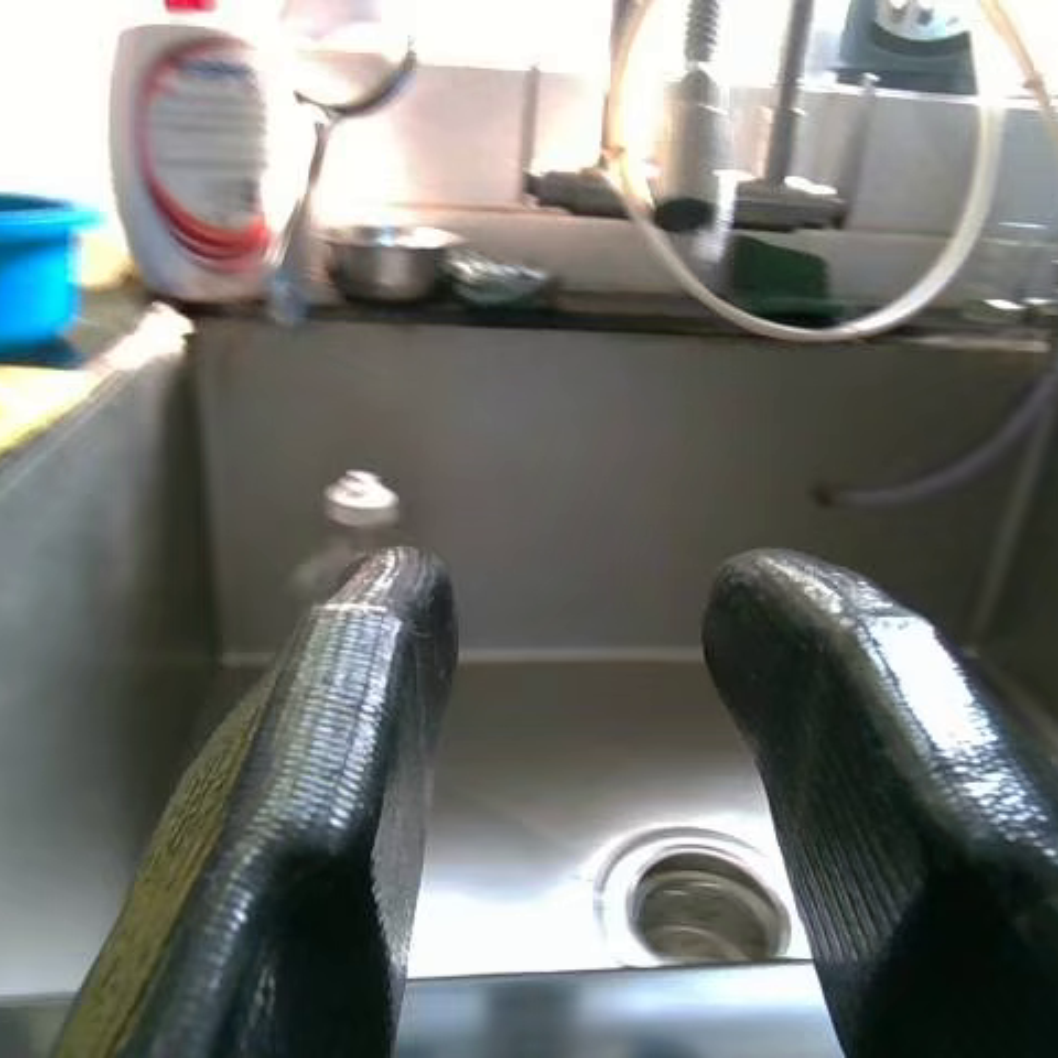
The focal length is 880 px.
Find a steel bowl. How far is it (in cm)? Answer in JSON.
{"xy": [378, 263], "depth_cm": 47.7}
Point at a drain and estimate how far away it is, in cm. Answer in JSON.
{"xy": [686, 898], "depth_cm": 43.7}
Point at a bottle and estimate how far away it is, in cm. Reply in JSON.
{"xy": [210, 144], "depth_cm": 43.6}
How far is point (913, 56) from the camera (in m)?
0.54
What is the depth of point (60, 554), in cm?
30.5
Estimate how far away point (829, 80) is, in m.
0.51
